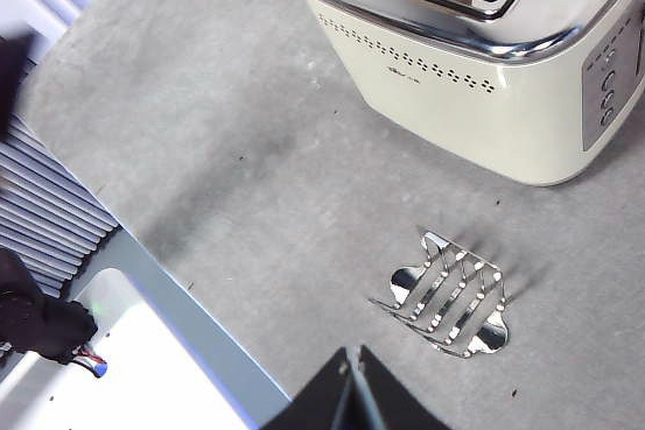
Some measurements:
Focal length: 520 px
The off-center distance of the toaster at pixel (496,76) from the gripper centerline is 0.086 meters to the right.
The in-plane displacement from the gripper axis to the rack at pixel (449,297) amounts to 0.082 meters to the right and 0.121 meters down.
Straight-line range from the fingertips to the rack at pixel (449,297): 0.335 meters.
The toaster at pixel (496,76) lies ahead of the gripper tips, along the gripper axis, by 0.235 meters.
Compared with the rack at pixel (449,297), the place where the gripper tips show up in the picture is lower.
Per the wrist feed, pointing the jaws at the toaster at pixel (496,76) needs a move up.
